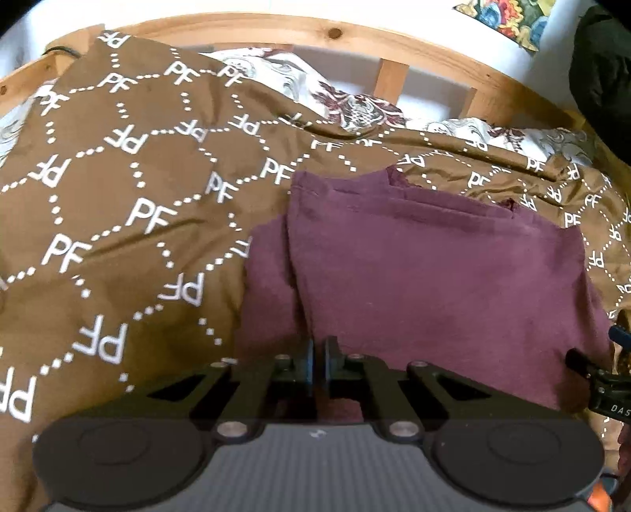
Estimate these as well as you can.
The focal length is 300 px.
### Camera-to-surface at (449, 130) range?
40.3 cm

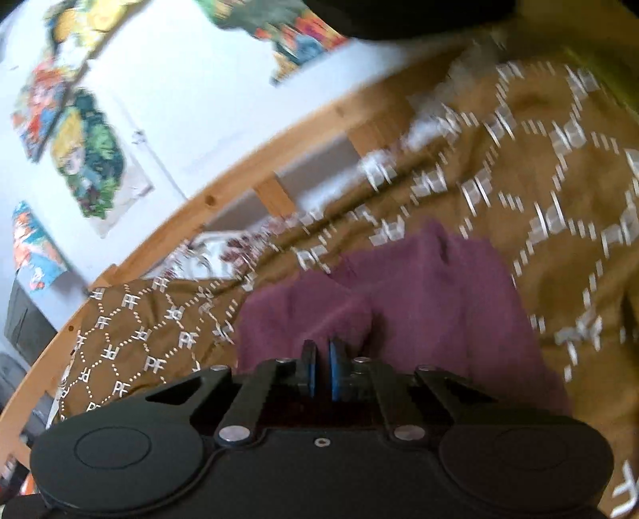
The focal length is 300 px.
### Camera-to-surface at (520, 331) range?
13.9 cm

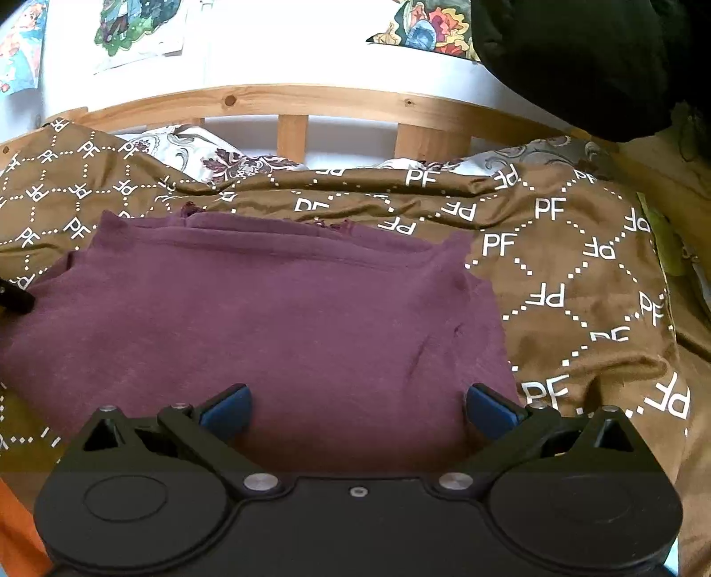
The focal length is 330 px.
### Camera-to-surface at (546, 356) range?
18.9 cm

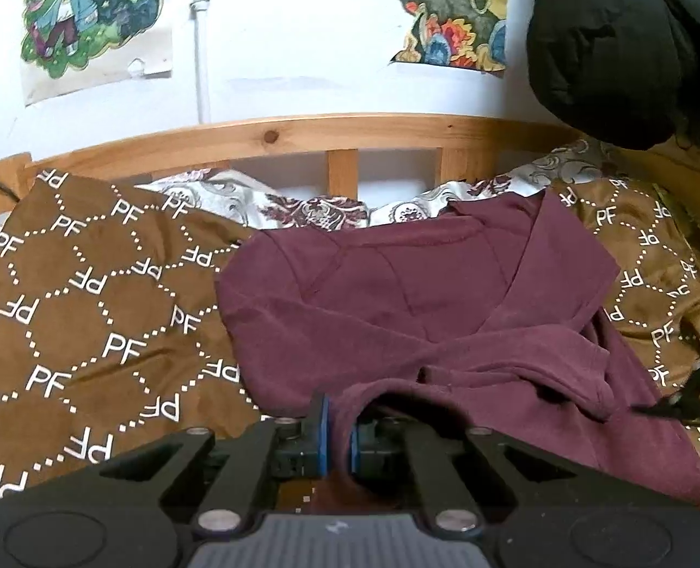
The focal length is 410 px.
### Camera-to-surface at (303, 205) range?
56.0 cm

